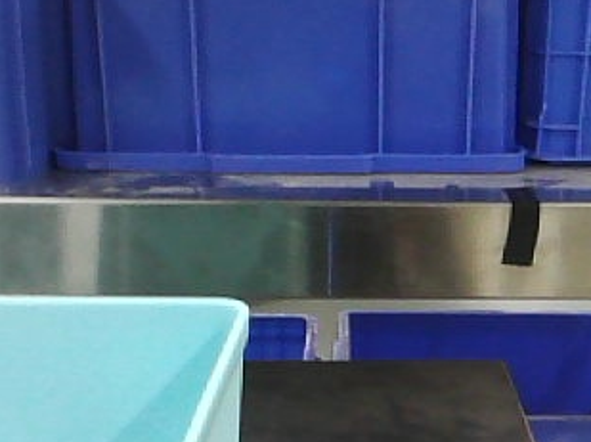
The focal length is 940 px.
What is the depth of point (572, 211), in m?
0.537
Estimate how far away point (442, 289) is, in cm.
54.5
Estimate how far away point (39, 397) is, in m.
0.379
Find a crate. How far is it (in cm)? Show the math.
Pixel: (251, 48)
Endpoints: (72, 47), (512, 51)
Size in the image = √((512 − 72)² + (51 − 47)²) = 440 px
True size ≈ 31.8 cm
Distance = focal length × true size / size in the image = 940 × 31.8 / 440 = 67.9 cm
